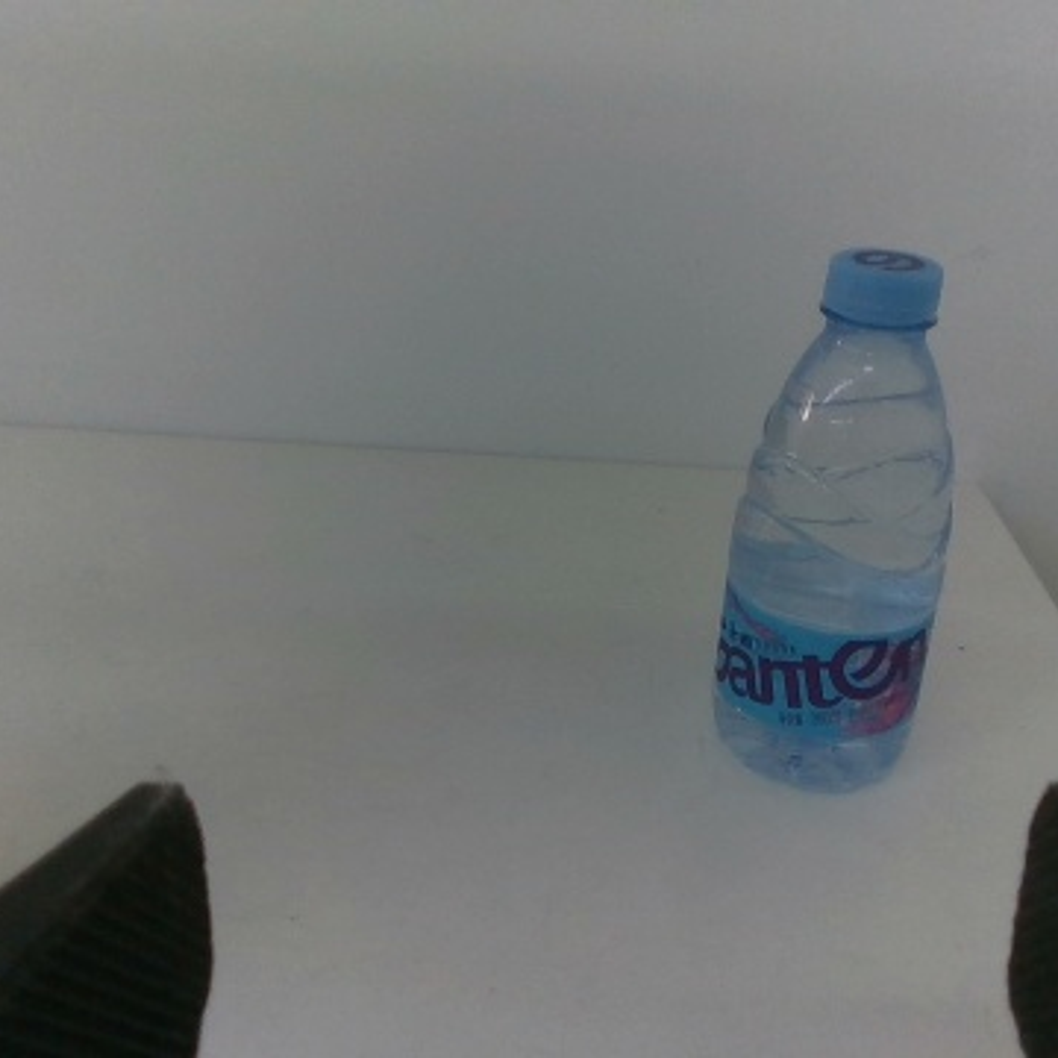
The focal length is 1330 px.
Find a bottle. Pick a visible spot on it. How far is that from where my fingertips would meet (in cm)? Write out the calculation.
Where the fingertips would meet: pixel (617, 879), depth: about 11.9 cm
Bottle: pixel (841, 524), depth: about 37.0 cm
Forward = object depth - fingertip depth = 37.0 - 11.9 = 25.1 cm
Right of the fingertips: about 7.6 cm
Down from the fingertips: about -3.2 cm
Distance = sqrt(forward^2 + right^2 + down^2) = sqrt(25.1^2 + 7.6^2 + (-3.2)^2) = 26.4 cm
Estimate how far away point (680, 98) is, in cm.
56.2
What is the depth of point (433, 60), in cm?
56.0
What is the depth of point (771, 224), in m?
0.58
